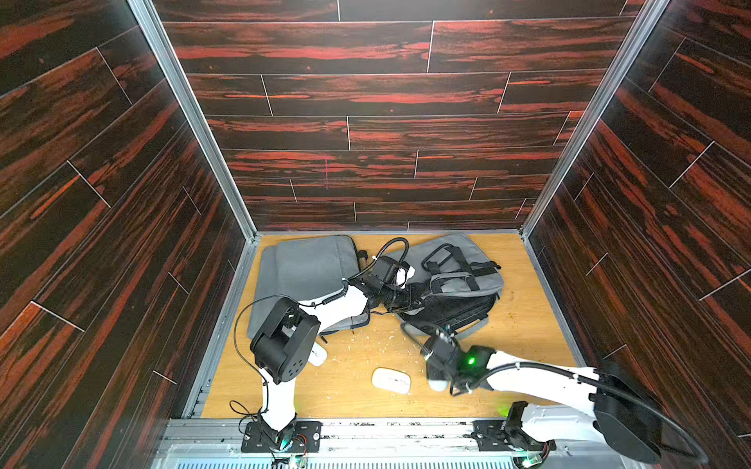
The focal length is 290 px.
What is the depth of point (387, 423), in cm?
78.0
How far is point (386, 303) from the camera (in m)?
0.778
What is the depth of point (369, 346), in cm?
90.7
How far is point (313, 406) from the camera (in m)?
0.811
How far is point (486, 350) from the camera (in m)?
0.601
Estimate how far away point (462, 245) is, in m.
1.097
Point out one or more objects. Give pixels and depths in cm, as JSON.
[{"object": "front aluminium rail", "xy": [453, 438], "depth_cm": 76.3}]
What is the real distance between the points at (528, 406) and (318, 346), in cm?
57.9
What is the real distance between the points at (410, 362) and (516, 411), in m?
0.312
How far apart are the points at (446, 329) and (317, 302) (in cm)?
38.0
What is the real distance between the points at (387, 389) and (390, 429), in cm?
10.0
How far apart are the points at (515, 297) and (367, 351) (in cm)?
55.8
